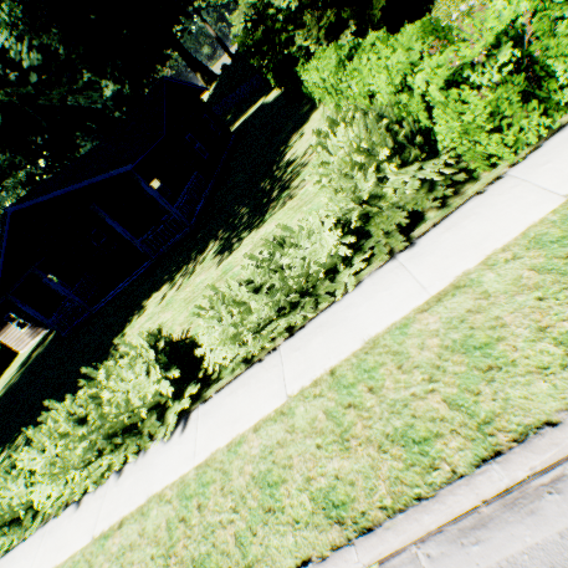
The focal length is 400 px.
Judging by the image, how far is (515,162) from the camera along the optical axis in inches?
210

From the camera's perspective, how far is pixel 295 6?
14.6 m

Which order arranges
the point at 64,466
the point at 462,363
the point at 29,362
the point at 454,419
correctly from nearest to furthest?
the point at 454,419, the point at 462,363, the point at 64,466, the point at 29,362

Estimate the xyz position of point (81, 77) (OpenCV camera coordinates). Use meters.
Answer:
(-15.10, -15.42, 28.42)

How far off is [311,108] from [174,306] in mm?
10979

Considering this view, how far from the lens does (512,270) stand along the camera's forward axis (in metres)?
4.22

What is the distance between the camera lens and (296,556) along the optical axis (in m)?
3.79

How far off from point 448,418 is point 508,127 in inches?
156

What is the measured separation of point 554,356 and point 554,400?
1.31 feet

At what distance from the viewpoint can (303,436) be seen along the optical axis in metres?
4.68

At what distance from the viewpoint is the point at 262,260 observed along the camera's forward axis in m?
6.49

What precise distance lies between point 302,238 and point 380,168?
5.19 feet

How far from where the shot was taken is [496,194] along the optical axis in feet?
17.0

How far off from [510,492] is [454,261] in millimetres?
2597

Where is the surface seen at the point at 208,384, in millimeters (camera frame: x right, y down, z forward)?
(-1372, 1789, 7219)

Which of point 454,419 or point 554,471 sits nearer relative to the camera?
point 554,471

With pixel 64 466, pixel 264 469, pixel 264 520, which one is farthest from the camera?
pixel 64 466

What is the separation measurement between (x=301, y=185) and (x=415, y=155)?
5365mm

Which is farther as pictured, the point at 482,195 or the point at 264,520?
the point at 482,195

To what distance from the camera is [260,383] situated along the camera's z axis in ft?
19.6

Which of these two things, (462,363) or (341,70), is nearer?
(462,363)

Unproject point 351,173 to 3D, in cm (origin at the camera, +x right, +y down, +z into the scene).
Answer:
(108, -180, 636)

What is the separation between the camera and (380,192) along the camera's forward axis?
6.00 m
